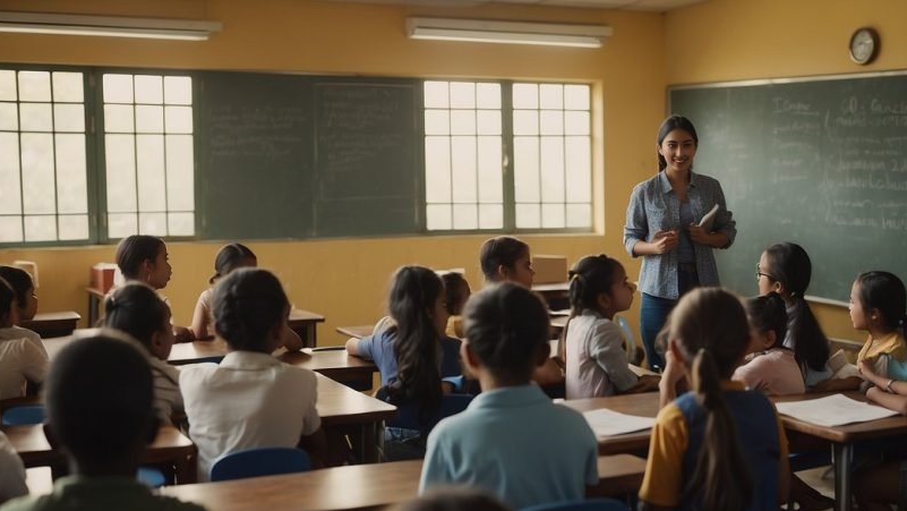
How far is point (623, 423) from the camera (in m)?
3.512
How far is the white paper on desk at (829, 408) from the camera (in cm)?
371.0
